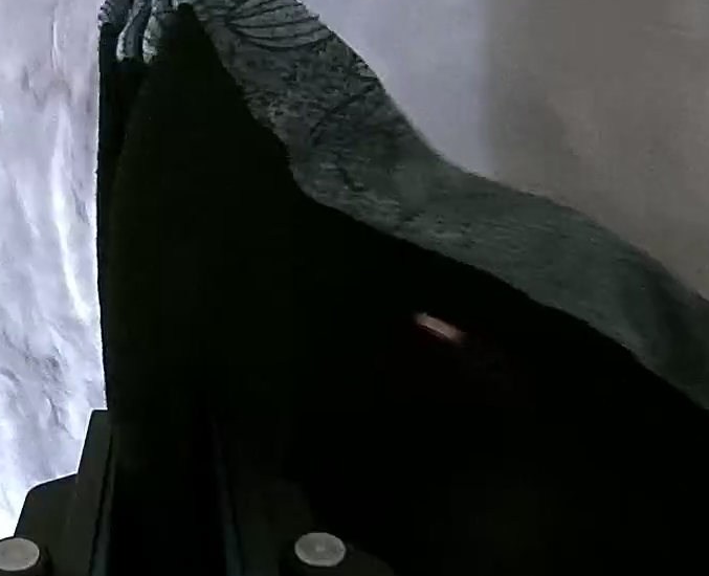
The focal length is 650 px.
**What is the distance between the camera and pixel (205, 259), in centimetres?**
approximately 11.8 cm

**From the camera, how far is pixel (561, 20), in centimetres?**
approximately 24.4 cm

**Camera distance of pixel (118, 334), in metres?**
approximately 0.113 m

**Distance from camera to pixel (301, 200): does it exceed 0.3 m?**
no

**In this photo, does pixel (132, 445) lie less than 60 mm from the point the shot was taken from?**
no

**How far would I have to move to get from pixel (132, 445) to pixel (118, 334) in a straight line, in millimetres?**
approximately 21 mm

